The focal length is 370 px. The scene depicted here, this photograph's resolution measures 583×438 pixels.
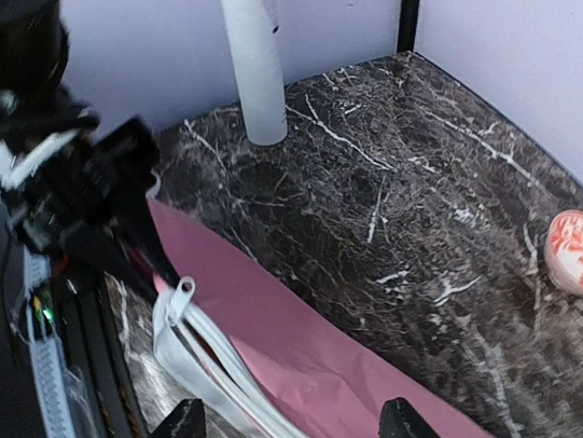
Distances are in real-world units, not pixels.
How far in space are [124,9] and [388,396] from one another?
0.605 m

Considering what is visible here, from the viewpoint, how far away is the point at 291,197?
49.6cm

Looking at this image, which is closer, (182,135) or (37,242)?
(37,242)

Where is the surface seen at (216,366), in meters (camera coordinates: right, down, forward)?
(-0.041, 0.080, 0.189)

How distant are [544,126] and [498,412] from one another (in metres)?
0.496

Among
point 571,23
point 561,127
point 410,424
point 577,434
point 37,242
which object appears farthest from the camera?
point 561,127

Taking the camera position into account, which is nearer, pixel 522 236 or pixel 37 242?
pixel 37 242

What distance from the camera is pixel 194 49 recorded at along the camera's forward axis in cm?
57.3

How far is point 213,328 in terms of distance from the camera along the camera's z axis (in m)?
0.194

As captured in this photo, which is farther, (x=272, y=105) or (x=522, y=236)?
(x=272, y=105)

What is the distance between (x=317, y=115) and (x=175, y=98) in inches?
10.12

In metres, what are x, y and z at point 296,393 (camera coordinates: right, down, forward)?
(0.003, 0.105, 0.206)

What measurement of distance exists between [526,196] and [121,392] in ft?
1.954

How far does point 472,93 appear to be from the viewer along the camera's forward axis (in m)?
0.662

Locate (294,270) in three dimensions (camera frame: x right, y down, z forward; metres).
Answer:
(0.004, 0.060, 0.428)

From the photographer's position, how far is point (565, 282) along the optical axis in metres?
0.341

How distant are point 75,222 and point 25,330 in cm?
35.0

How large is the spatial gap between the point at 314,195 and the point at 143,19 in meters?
0.386

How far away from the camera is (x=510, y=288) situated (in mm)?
390

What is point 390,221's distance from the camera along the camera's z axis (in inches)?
18.18

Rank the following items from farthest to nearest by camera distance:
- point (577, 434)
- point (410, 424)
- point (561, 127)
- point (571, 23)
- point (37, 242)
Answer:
point (561, 127)
point (571, 23)
point (577, 434)
point (37, 242)
point (410, 424)

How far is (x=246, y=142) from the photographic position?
1.872 feet

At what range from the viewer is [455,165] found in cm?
51.5
